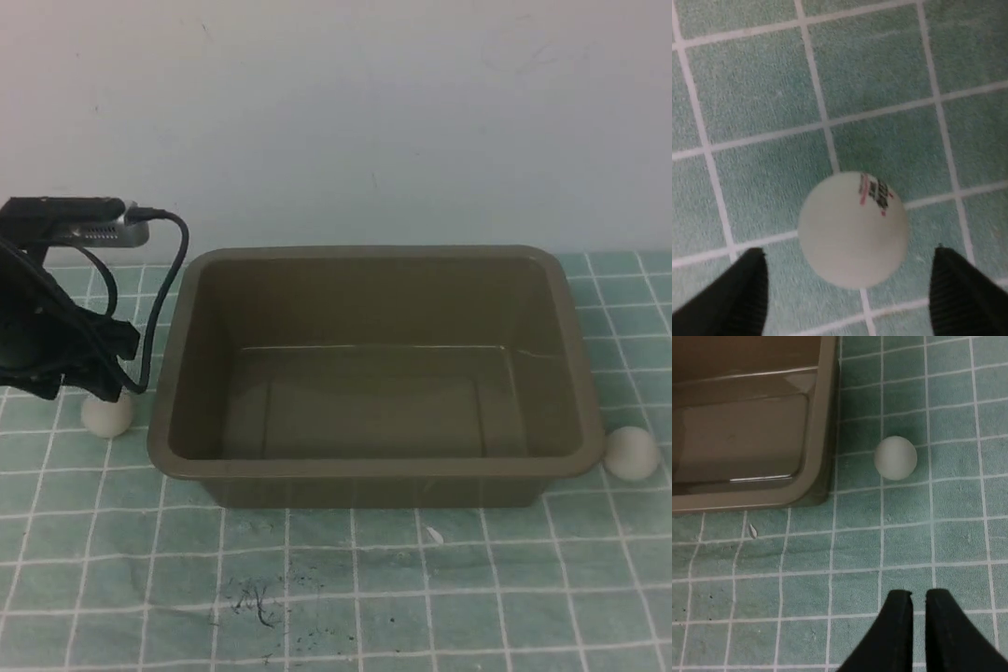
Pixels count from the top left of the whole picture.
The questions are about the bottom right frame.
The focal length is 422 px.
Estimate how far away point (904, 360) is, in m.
0.456
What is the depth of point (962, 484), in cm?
39.2
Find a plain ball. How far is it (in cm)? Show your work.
Position in the image: (895, 458)
Edge pixels: (895, 436), (895, 480)
Size in pixels = 480 − 436 = 44 px
Real size ≈ 4.1 cm
Distance = focal length × real size ÷ size in pixels = 422 × 4.1 ÷ 44 = 39.3 cm
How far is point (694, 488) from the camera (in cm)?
46.0
